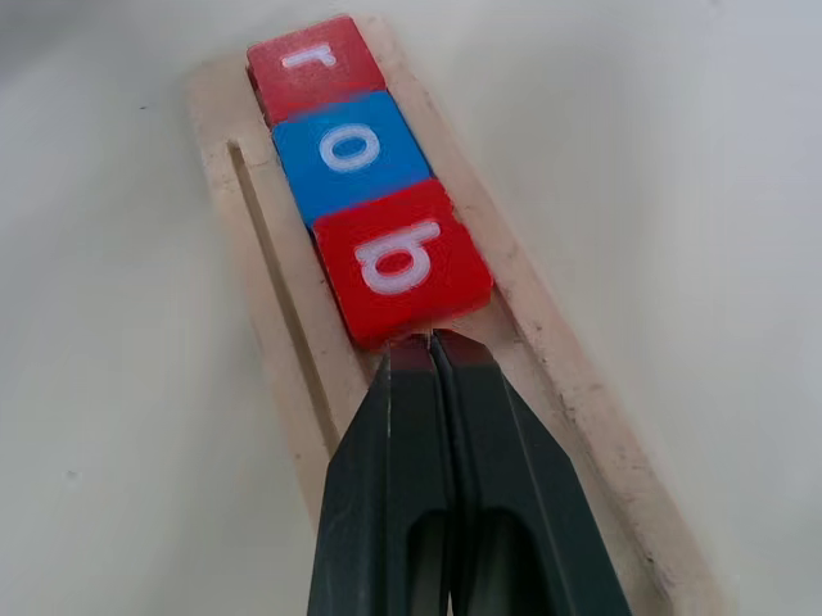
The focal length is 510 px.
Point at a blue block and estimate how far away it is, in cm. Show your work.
Pixel: (349, 153)
Edges: (287, 178), (407, 129)
Size in the image = √((407 − 287)² + (178 − 129)²) = 130 px
Actual size ≈ 3.1 cm
Depth = focal length × actual size ÷ size in the image = 510 × 3.1 ÷ 130 = 12.2 cm
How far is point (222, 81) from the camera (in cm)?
14.3
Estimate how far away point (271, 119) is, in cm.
12.7
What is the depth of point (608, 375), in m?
0.102
